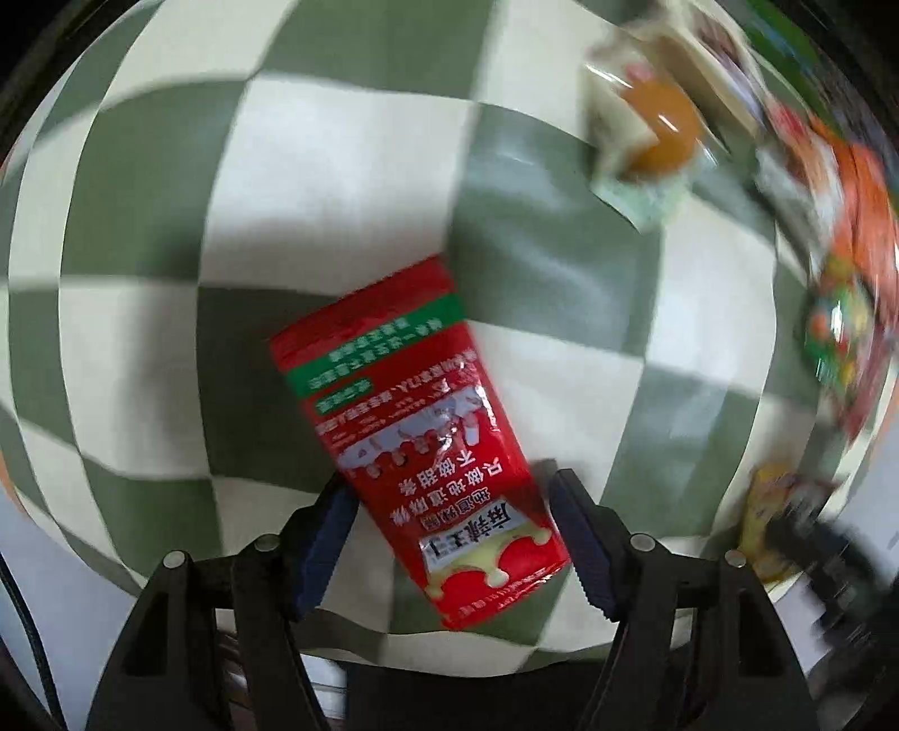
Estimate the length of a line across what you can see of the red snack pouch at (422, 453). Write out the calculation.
Real span ≈ 4.9 cm
Opposite edges: (355, 488), (503, 412)
Apparent span = √((503 − 355)² + (488 − 412)²) = 166 px
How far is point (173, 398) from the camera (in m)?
0.094
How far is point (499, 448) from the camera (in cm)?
10.2
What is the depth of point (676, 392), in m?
0.114
